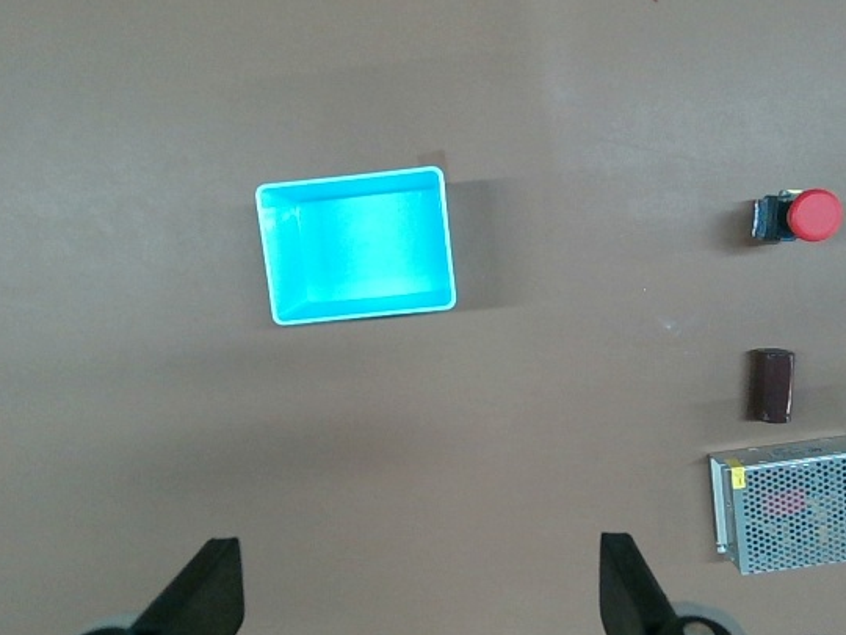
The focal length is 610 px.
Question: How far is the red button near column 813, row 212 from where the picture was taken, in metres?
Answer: ~0.443 m

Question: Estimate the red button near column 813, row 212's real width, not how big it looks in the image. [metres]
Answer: ~0.040 m

